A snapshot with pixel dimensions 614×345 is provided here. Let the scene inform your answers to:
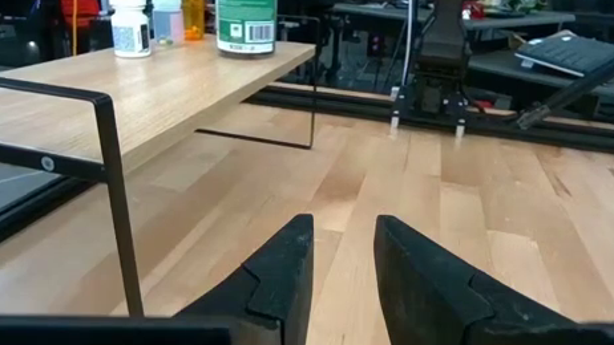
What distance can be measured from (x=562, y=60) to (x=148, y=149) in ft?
3.189

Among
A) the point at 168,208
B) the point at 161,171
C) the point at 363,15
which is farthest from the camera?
the point at 363,15

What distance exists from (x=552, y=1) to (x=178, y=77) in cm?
168.5

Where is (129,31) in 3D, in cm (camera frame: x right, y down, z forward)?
(-18.5, -14.8, 44.3)

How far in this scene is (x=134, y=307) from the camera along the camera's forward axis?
267mm

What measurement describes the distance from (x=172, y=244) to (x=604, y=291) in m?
0.390

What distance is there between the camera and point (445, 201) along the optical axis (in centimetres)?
51.7

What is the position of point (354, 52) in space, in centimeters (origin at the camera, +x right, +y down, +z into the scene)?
(19.8, -50.8, 180.1)

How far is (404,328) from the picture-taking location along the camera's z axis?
82 mm

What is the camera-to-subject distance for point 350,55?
1.809 metres

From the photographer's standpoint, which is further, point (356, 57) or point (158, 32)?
point (356, 57)

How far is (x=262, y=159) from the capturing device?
605 millimetres

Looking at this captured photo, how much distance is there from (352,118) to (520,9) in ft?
3.376

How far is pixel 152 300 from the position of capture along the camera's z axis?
337 mm

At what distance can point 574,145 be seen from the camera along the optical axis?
29.69 inches

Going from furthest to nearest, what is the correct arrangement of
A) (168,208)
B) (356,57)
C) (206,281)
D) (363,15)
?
(356,57)
(363,15)
(168,208)
(206,281)

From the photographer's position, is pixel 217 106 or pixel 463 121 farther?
pixel 463 121

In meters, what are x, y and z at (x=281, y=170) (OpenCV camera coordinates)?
(-0.035, -0.003, 0.575)

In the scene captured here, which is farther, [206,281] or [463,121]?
[463,121]

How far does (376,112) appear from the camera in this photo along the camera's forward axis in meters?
0.798

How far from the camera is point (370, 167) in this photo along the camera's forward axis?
599 millimetres

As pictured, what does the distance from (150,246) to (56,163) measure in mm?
180

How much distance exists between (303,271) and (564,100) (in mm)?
857
